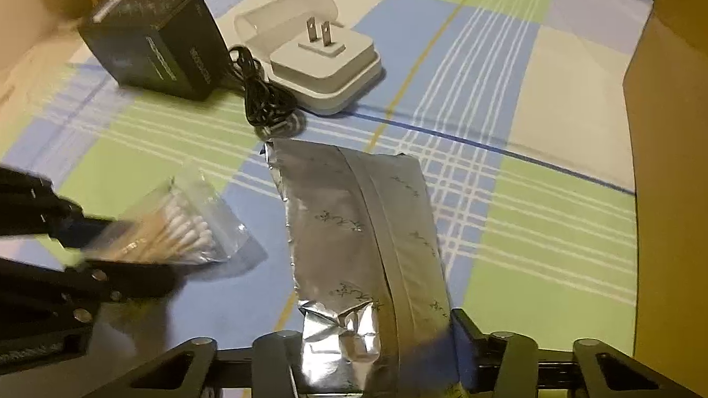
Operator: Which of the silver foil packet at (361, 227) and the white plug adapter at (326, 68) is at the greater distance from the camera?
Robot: The white plug adapter
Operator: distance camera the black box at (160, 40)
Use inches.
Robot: ~7.9 inches
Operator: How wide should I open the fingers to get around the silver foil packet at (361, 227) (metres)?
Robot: ~0.049 metres
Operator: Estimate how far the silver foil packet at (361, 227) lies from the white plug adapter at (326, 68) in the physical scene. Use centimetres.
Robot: ~13.9 centimetres
